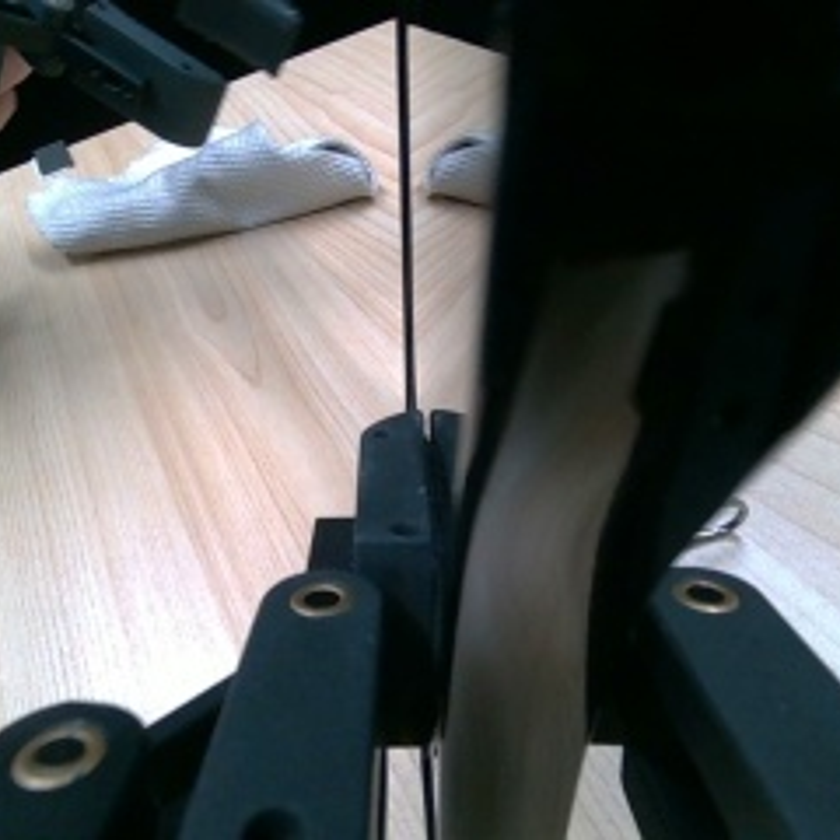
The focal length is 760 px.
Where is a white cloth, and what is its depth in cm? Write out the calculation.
Position in the image: (236, 183)
Edge pixels: (37, 225), (357, 151)
Size in the image = √((357 − 37)² + (225 − 151)²) = 328 px
Actual size ≈ 15.8 cm
Distance from the camera = focal length × actual size / size in the image = 760 × 15.8 / 328 = 36.6 cm
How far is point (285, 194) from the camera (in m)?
0.348
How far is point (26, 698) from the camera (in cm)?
20.1
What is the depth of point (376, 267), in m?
0.315
